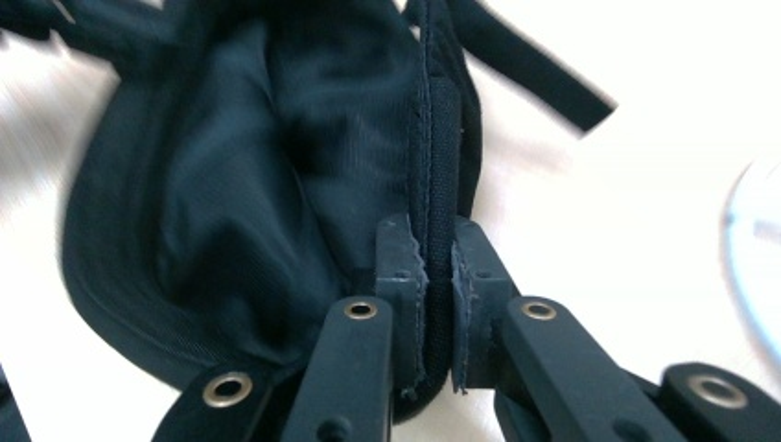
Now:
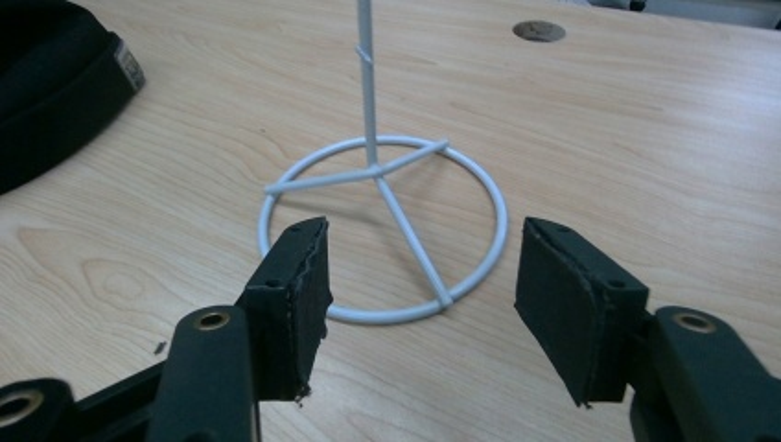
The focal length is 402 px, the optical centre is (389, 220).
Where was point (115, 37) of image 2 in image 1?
out of view
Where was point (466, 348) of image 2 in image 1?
out of view
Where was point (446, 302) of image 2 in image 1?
out of view
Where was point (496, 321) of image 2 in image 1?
out of view
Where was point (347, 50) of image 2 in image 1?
out of view
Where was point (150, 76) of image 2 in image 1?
out of view
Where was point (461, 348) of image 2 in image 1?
out of view
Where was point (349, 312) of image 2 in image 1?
out of view
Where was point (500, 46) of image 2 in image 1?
out of view
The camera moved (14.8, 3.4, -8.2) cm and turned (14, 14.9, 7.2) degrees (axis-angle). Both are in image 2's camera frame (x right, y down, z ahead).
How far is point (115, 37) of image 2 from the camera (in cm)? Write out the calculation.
Match in image 1: out of view, so can't triangulate
Estimated depth ≈ 31.4 cm
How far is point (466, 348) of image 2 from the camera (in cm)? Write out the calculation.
Match in image 1: out of view, so can't triangulate
Estimated depth ≈ 17.1 cm
